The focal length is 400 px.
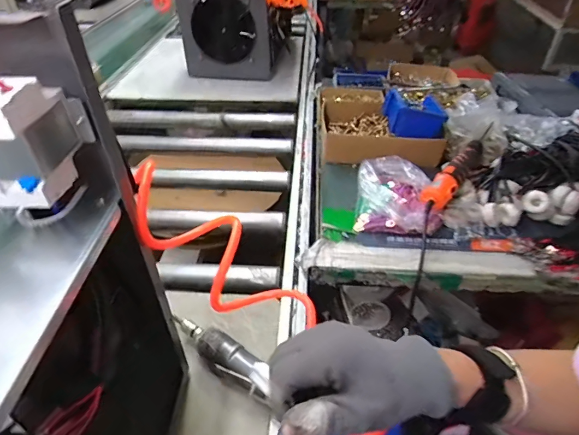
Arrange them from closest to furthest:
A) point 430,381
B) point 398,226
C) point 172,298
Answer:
point 430,381, point 172,298, point 398,226

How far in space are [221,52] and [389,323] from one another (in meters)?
0.931

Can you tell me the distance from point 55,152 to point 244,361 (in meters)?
0.336

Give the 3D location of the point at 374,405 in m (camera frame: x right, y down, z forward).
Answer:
(0.058, 0.127, 0.269)

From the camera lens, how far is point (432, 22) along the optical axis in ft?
7.208

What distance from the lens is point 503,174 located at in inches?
28.70

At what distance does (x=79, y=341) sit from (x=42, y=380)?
0.039m

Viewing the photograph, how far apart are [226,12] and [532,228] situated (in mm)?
968

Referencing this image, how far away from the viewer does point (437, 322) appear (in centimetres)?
91.5

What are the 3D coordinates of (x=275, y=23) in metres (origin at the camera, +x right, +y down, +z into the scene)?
(-0.050, -0.668, 1.366)

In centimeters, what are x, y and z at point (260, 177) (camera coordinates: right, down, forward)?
(-6.9, -9.3, 93.5)

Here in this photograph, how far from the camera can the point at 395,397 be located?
0.900ft

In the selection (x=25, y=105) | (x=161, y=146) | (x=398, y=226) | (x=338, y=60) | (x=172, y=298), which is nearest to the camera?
(x=25, y=105)

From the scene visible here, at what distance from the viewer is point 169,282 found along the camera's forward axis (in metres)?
0.675

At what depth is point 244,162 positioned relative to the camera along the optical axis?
1088mm

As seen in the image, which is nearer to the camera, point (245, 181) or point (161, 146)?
point (245, 181)

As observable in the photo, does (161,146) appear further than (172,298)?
Yes

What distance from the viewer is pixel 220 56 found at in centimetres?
123.7

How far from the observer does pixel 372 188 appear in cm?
71.4

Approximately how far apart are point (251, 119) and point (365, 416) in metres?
0.963

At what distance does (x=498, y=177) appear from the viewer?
73.3cm

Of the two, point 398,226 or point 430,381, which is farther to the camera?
point 398,226

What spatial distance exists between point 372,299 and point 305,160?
39.5 centimetres
